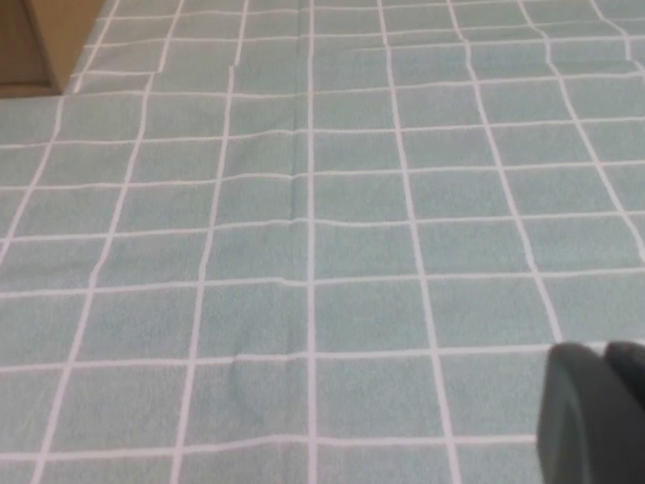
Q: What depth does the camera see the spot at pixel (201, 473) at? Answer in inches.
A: 9.8 inches
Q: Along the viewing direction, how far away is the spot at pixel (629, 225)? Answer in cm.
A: 33.5 centimeters
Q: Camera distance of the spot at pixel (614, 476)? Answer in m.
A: 0.063 meters
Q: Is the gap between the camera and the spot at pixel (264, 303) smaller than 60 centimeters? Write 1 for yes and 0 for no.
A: 1
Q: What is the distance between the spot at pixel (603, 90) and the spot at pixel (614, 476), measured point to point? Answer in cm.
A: 39.6 centimeters
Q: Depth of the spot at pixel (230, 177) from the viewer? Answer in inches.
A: 14.7 inches
